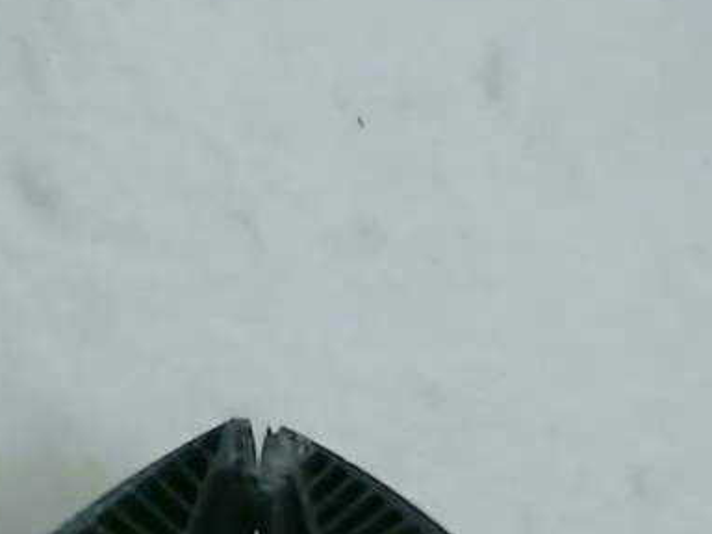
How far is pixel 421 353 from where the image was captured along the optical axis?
228 millimetres

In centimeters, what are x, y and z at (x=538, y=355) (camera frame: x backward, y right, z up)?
(-23.7, 5.0, -2.5)

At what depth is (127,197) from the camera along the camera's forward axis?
0.718 ft

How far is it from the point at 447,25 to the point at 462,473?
0.132 m

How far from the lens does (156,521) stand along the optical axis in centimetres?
10.8

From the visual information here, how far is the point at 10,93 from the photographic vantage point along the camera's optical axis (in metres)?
0.218

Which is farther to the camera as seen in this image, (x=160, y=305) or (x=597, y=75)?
(x=597, y=75)

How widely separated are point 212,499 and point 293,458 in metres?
0.014

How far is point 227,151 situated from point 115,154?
0.098 ft

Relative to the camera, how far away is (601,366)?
9.52 inches

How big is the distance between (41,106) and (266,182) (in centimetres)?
6.2

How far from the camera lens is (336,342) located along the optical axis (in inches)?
8.77

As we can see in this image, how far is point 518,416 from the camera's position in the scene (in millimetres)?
231

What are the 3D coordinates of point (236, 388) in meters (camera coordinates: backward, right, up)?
(-0.212, -0.031, -0.031)

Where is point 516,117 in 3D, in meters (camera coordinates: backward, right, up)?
(-0.257, 0.047, 0.044)

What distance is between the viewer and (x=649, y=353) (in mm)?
247

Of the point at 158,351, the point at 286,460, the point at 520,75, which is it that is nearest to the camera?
the point at 286,460

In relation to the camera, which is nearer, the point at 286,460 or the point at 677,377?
the point at 286,460

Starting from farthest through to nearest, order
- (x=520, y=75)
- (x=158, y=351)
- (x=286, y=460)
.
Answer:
(x=520, y=75)
(x=158, y=351)
(x=286, y=460)

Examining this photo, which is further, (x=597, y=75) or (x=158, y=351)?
(x=597, y=75)

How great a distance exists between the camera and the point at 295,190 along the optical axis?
9.13 inches

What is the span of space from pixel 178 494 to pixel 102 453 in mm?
92

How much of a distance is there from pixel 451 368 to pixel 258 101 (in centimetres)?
9.1
